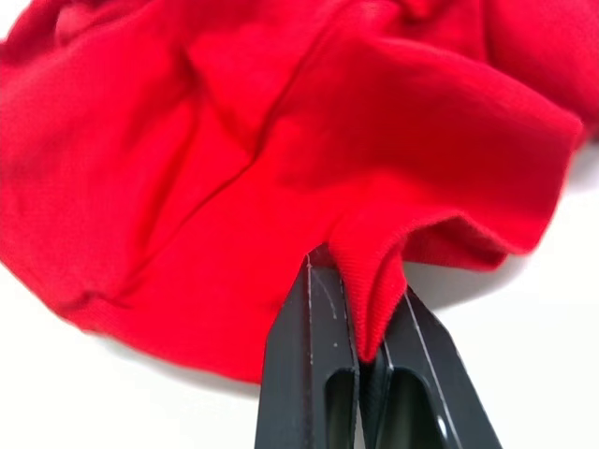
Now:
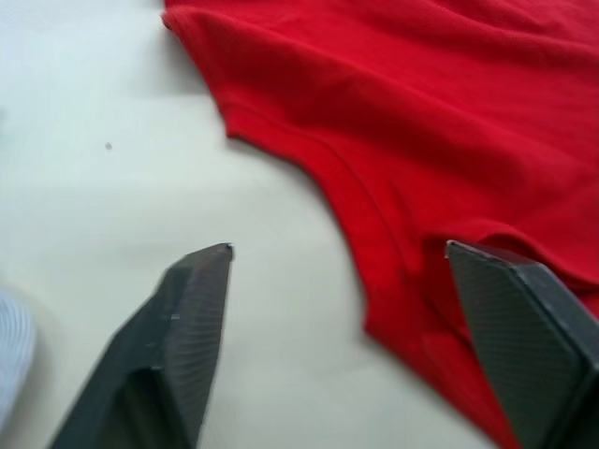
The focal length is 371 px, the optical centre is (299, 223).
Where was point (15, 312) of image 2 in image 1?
out of view
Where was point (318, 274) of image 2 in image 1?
out of view
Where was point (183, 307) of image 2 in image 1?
on the gripper
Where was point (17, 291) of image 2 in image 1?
out of view
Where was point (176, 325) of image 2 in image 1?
on the gripper
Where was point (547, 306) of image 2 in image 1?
on the gripper
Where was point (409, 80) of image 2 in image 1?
out of view
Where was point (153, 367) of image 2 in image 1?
on the gripper
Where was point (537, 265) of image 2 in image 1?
on the gripper
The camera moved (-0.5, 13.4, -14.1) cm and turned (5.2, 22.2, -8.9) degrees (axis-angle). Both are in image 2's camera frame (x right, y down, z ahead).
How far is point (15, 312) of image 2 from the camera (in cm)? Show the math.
Match in image 1: out of view, so can't triangulate
Estimated depth ≈ 11.6 cm
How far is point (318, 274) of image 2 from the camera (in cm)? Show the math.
Match in image 1: out of view, so can't triangulate
Estimated depth ≈ 13.8 cm
